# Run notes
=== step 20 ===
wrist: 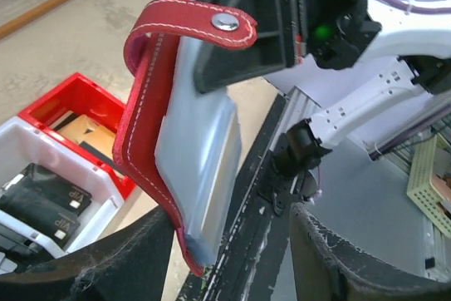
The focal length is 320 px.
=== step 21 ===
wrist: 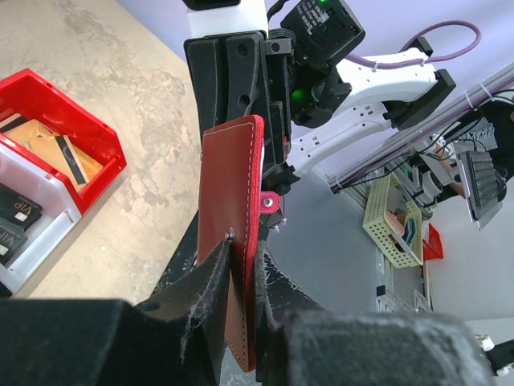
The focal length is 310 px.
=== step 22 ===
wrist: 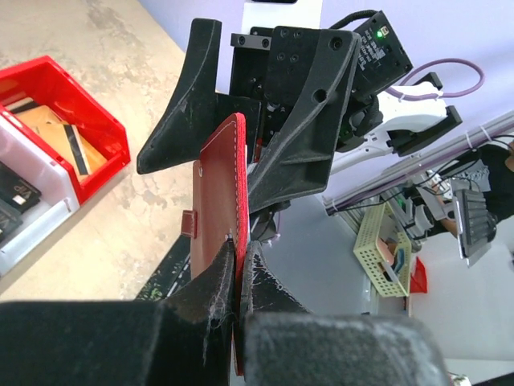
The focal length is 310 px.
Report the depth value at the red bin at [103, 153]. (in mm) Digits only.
506
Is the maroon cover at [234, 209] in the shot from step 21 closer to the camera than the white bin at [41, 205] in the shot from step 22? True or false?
true
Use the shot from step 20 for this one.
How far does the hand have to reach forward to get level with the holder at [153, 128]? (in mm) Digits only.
10
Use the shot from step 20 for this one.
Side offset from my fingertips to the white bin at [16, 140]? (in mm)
314 to the left
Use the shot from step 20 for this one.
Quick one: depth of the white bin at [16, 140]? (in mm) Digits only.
439
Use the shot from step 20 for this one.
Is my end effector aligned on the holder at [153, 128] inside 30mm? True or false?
false
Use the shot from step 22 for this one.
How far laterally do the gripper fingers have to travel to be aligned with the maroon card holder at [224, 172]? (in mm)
9 to the left
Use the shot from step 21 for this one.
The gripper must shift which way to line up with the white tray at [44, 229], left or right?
left
